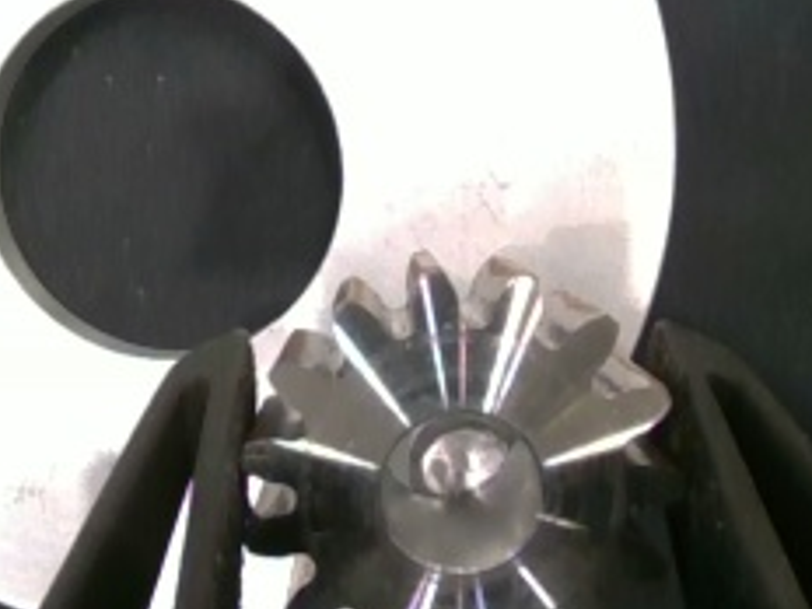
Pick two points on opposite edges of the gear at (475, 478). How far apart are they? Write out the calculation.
True size ≈ 3.7 cm
Opposite edges: (265, 420), (633, 523)
Size in the image = √((633 - 265)² + (523 - 420)²) = 382 px
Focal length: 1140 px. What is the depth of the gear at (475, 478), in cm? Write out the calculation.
Distance = focal length × true size / size in the image = 1140 × 3.7 / 382 = 11.0 cm
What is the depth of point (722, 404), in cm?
11.0
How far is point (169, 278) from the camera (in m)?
0.163
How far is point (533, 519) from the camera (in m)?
0.105
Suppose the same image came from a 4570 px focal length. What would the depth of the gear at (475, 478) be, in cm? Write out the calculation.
Distance = focal length × true size / size in the image = 4570 × 3.7 / 382 = 44.3 cm
